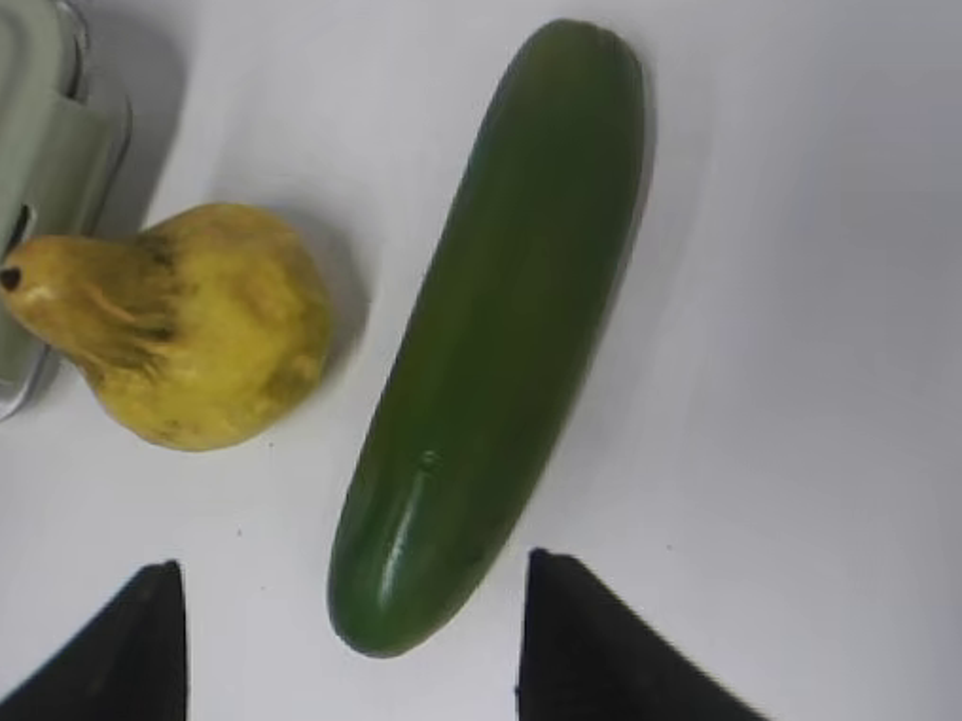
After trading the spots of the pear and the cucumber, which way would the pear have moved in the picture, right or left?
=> Right
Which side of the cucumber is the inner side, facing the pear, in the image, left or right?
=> Left
